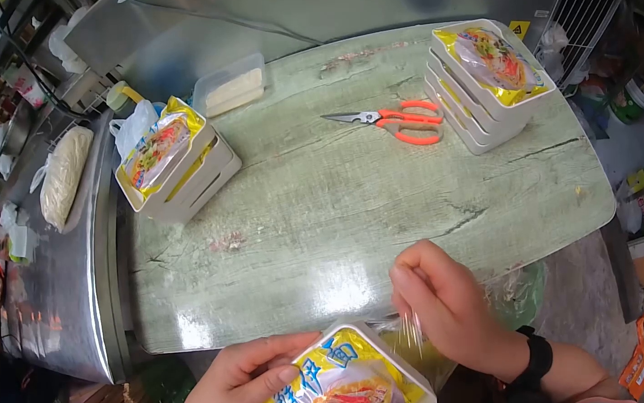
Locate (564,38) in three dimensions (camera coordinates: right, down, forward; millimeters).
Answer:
(737, -538, 513)

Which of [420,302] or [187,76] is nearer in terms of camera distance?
[420,302]

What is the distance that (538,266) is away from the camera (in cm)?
55.7

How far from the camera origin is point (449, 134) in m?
0.42

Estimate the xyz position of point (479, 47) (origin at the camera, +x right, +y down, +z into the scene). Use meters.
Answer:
(0.206, -0.215, 0.295)

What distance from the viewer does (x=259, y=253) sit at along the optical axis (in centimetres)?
42.6

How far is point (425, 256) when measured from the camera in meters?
0.20

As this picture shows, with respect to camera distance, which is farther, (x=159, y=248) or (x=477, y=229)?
(x=159, y=248)

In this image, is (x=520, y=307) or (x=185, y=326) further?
(x=520, y=307)

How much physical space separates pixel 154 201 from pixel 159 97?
0.34 meters

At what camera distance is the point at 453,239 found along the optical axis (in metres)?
0.37

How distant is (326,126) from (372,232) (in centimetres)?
20.1

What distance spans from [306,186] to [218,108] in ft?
0.93

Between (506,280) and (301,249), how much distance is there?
1.911 feet

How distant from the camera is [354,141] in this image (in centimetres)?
45.0

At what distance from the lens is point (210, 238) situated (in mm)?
455

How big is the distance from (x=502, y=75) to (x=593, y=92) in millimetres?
1788

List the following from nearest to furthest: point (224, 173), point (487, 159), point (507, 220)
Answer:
point (507, 220), point (487, 159), point (224, 173)

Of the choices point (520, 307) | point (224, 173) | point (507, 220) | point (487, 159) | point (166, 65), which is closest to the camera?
point (507, 220)

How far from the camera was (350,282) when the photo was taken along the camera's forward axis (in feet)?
1.25

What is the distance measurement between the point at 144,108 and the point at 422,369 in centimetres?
58.4

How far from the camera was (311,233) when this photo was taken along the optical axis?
0.42 m

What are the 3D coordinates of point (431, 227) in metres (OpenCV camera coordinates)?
(0.158, 0.037, 0.380)
